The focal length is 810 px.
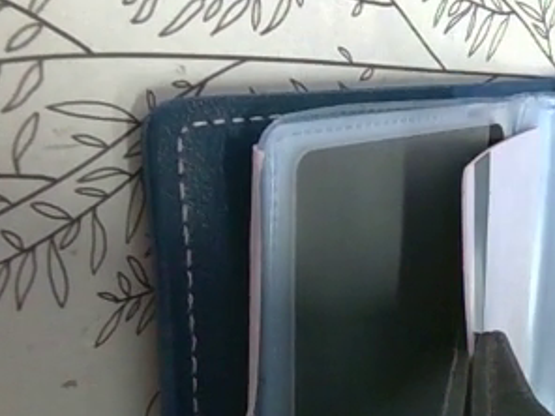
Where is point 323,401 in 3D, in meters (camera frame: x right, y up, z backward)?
(0.008, -0.032, -0.134)

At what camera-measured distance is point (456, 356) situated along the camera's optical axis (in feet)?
0.411

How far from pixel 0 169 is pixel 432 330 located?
0.082 meters

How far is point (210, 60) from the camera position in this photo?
4.43 inches

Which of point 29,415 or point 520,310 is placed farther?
point 520,310

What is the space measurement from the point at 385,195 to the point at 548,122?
0.164 ft

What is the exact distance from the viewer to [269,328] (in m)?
0.122

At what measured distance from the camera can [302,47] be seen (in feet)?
0.401

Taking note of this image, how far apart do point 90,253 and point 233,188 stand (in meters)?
0.021

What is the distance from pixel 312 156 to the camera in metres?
0.123

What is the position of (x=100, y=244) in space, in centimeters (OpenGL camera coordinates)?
(-2.1, -0.5, -10.7)

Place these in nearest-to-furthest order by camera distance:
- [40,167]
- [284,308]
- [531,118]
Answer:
[40,167] < [284,308] < [531,118]

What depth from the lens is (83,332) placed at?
108mm

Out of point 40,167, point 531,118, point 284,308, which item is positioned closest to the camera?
point 40,167

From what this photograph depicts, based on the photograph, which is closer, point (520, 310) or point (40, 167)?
point (40, 167)

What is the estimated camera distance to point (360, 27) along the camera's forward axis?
0.129 m

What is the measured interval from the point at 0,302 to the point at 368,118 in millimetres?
59

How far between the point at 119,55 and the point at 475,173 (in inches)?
2.60

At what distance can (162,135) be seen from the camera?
108 millimetres

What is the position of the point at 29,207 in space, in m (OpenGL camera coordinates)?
(-0.027, 0.000, -0.101)

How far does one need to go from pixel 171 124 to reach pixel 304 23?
1.06 inches

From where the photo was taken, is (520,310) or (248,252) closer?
(248,252)

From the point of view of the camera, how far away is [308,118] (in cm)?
12.1
